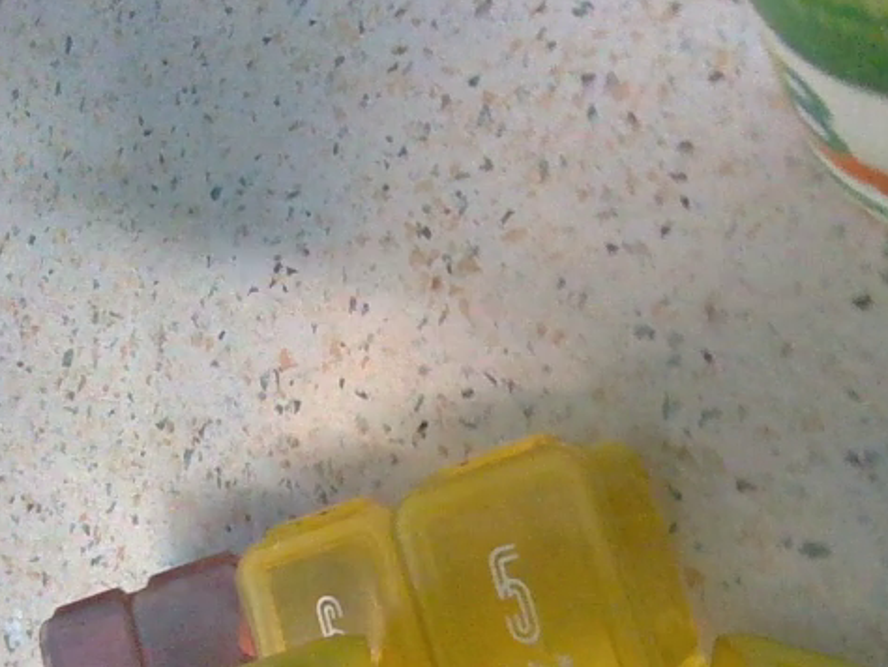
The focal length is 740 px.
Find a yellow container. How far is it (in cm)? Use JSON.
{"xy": [534, 548], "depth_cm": 8.4}
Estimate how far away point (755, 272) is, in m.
0.10
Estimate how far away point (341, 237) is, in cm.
13.8
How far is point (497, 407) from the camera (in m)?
0.12
